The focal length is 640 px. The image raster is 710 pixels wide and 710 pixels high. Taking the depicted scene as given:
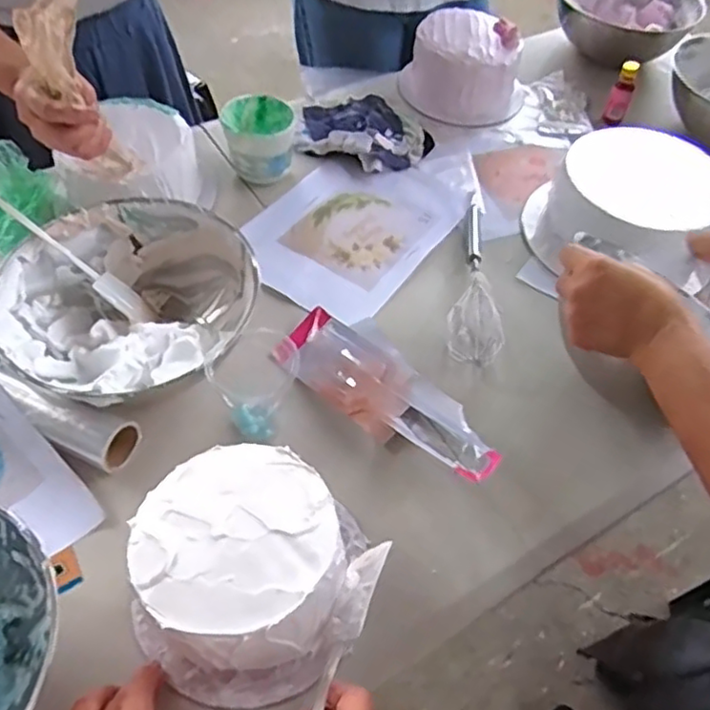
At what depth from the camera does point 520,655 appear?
1.239 meters

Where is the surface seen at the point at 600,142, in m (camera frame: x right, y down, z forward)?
(0.325, -0.280, 0.848)

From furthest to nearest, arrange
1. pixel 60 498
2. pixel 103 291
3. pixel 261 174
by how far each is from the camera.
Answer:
pixel 261 174
pixel 103 291
pixel 60 498

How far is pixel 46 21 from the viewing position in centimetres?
56.0

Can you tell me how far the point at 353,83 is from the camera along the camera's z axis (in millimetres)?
1059

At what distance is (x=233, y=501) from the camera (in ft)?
1.629

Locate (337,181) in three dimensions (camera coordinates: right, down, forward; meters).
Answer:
(-0.023, -0.237, 0.895)

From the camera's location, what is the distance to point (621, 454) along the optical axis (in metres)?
0.638

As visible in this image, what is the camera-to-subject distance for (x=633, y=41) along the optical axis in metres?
1.067

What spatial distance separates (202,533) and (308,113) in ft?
2.357

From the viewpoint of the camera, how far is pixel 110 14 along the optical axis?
0.972 meters

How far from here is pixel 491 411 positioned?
664 millimetres

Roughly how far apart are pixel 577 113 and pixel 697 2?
0.335 metres

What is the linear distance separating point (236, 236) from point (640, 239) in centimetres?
45.9

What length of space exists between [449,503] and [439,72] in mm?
702

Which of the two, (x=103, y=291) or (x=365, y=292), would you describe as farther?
(x=365, y=292)

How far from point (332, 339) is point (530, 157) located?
1.560 feet

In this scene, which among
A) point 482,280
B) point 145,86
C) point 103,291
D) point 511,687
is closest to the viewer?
point 103,291

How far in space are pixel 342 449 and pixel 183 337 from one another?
7.52 inches

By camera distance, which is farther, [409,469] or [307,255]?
[307,255]

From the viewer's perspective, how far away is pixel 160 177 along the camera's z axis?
0.767 meters

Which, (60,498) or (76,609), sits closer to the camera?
(76,609)

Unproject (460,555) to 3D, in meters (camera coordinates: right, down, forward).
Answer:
(0.095, 0.181, 0.569)
